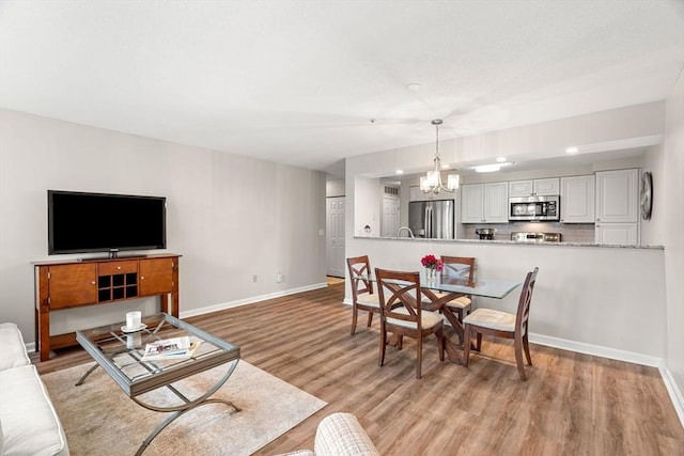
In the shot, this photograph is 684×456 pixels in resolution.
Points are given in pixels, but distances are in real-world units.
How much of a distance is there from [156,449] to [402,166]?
415cm

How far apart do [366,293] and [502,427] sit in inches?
106

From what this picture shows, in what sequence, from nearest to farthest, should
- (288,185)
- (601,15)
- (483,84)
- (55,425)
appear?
1. (55,425)
2. (601,15)
3. (483,84)
4. (288,185)

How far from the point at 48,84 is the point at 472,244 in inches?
182

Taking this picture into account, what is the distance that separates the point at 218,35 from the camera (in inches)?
77.5

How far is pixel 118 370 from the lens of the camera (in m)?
1.85

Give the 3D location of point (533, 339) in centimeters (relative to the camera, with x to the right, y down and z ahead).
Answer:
(221, 128, 367)

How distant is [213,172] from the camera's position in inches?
194

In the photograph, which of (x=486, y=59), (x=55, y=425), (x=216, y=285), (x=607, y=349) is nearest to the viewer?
(x=55, y=425)

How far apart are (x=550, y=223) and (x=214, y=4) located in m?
6.46

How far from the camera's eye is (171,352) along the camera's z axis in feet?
7.13

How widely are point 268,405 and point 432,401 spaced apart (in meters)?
1.24

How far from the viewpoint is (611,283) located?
10.7 feet

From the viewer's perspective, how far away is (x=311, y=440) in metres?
1.98

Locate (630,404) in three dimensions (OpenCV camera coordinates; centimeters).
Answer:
(216, 132, 238)

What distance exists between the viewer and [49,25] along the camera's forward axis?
1.86 meters

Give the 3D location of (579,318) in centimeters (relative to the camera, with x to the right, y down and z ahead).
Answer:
(255, 97, 341)

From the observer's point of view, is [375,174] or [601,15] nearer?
[601,15]

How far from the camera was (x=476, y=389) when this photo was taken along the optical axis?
2592mm

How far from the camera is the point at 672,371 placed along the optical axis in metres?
2.60

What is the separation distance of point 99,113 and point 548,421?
4824 millimetres

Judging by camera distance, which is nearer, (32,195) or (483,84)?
(483,84)

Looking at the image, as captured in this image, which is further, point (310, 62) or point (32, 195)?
point (32, 195)
